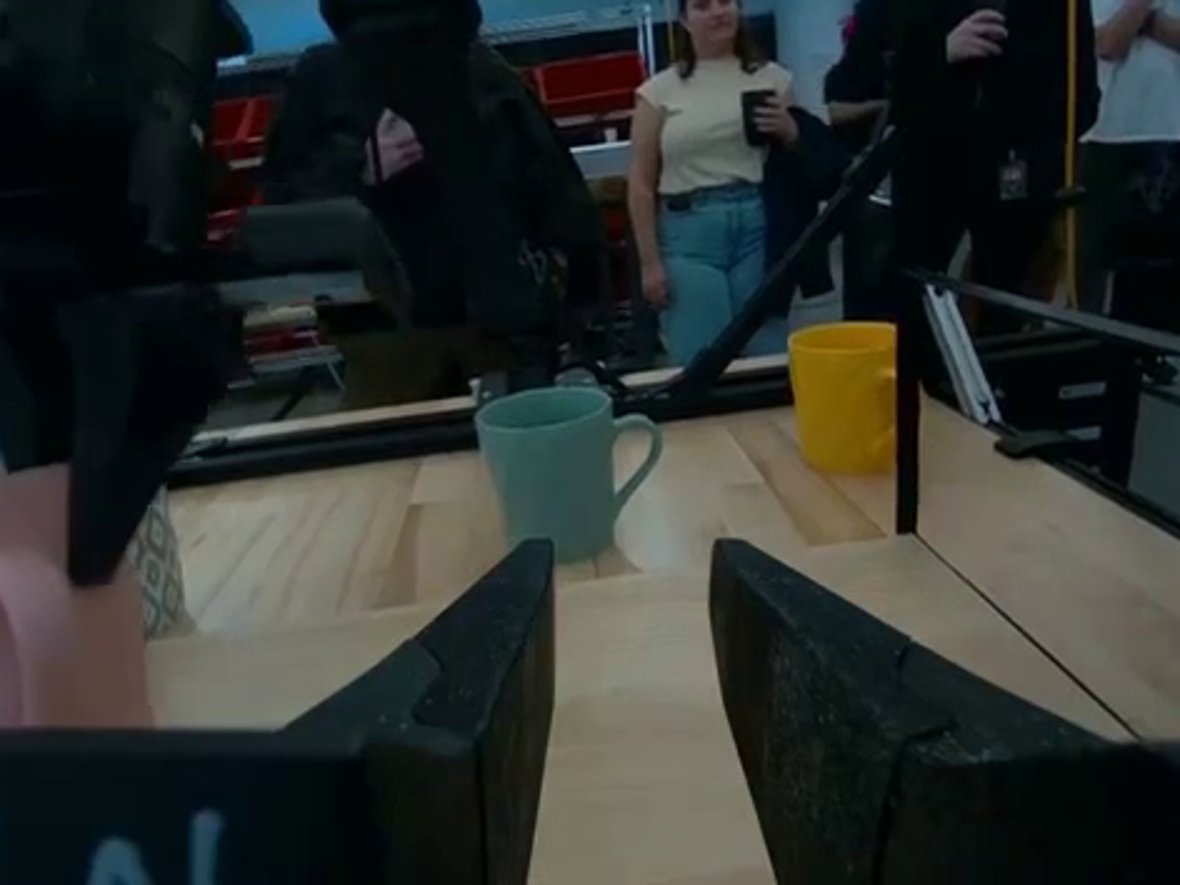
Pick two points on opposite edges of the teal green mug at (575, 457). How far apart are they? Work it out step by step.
Real size ≈ 11.7 cm
Opposite edges: (554, 388), (603, 548)
Apparent size = sqrt((603 - 554)^2 + (548 - 388)^2) = 167 px
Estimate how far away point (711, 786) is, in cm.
26.9
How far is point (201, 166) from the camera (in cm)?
24.3
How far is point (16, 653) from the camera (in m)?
0.213
